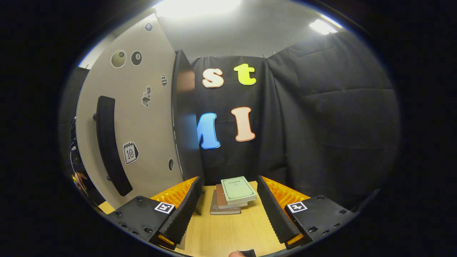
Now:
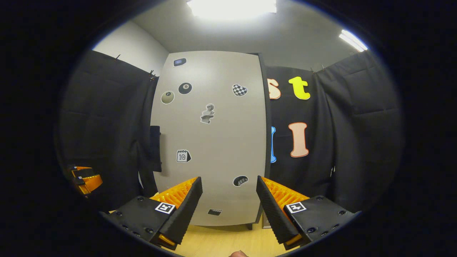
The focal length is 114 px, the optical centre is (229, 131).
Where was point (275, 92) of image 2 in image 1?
[218, 80]
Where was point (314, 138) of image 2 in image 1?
[261, 121]
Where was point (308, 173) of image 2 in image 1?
[260, 159]
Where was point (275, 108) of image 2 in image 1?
[217, 95]
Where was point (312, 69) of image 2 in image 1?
[263, 55]
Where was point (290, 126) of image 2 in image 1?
[232, 111]
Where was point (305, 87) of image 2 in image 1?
[251, 73]
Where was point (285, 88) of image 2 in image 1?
[229, 76]
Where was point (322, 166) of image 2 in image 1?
[274, 150]
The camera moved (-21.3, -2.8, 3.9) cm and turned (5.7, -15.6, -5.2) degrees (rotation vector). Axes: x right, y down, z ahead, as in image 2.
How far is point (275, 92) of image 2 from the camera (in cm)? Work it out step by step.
Same point in image 1: (218, 80)
Lens distortion: too large to triangulate
Estimated depth ≈ 85.0 cm
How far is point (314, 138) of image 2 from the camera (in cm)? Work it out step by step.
Same point in image 1: (261, 121)
Lens distortion: too large to triangulate
Estimated depth ≈ 75.7 cm
